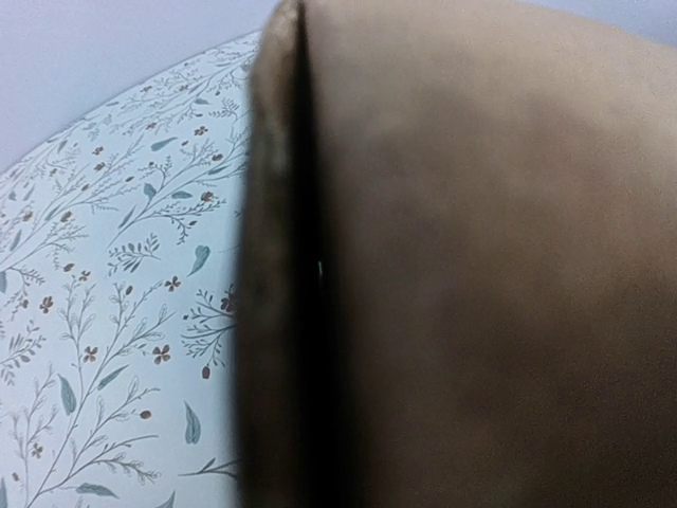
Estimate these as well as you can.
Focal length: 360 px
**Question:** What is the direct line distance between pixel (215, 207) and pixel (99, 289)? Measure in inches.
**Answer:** 4.6 in

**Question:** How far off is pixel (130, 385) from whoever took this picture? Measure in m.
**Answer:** 0.199 m

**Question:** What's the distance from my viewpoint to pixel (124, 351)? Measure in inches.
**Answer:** 8.4 in

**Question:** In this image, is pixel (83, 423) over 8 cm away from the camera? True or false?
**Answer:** true

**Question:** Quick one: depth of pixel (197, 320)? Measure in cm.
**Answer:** 22.7 cm

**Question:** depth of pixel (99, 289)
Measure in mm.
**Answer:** 245 mm

